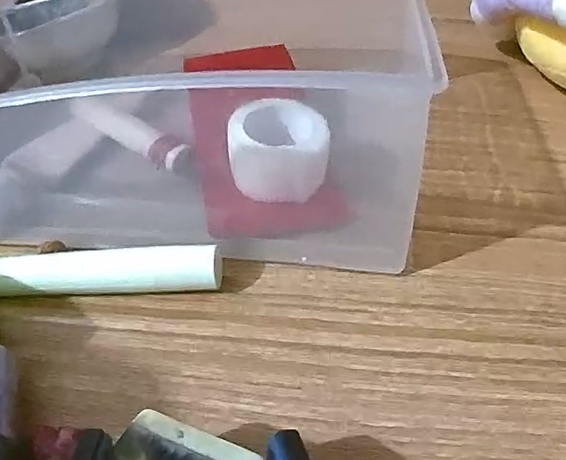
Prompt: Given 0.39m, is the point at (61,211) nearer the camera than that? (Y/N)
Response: Y

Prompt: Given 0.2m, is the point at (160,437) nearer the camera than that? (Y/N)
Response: Y

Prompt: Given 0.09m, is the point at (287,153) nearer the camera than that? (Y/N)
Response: N

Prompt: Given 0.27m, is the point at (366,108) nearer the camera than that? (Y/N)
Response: Y

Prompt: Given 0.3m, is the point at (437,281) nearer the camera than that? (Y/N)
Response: Y

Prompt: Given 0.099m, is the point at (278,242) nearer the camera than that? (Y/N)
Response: N

